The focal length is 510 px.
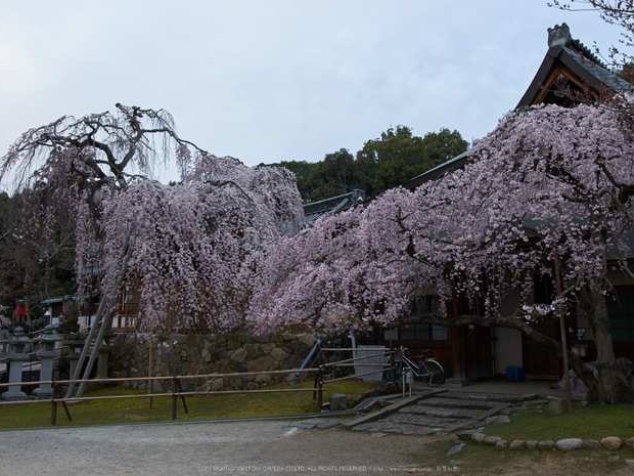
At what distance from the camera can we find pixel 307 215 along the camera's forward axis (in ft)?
76.0

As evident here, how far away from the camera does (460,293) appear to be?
1227 cm

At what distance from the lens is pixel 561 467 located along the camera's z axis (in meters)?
5.73

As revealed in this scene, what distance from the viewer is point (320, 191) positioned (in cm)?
3453

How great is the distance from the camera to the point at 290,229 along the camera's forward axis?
1712 cm

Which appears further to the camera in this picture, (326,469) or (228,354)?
(228,354)

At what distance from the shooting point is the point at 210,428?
371 inches

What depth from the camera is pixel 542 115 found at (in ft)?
29.5

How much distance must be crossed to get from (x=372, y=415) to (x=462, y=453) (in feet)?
9.78

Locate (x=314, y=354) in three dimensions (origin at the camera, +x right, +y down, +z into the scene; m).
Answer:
(-0.07, 3.25, 14.09)

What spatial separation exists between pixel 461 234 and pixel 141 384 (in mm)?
12164

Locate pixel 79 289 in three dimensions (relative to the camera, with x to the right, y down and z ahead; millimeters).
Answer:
(-6149, 1322, 13206)

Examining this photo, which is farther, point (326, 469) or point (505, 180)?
point (505, 180)

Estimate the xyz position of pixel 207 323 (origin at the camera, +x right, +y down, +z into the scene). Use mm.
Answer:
(-3207, 2507, 14826)

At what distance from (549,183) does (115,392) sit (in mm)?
14536

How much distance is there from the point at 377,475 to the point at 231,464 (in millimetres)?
1990

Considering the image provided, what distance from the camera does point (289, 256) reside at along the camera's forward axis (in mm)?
12008

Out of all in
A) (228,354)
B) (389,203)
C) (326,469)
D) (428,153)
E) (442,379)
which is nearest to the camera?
(326,469)

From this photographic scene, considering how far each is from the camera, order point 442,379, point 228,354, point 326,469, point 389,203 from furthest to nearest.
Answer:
point 228,354 > point 442,379 > point 389,203 > point 326,469

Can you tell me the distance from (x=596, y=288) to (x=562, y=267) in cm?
66

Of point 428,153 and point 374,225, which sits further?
point 428,153

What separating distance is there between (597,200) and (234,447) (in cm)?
692

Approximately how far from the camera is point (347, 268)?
10.2 meters
